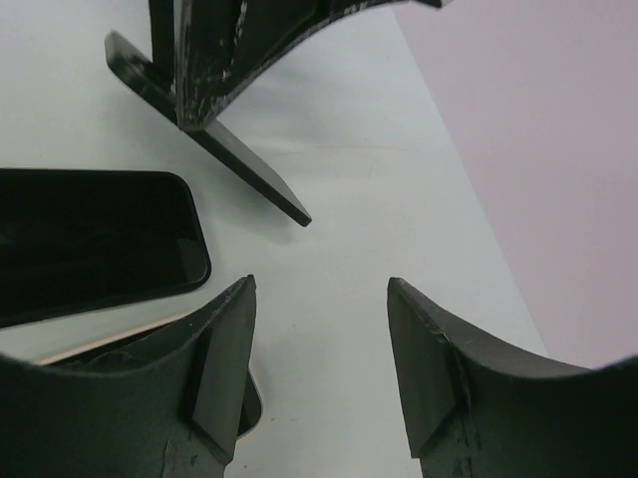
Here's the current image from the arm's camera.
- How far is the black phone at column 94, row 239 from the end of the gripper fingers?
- about 0.131 meters
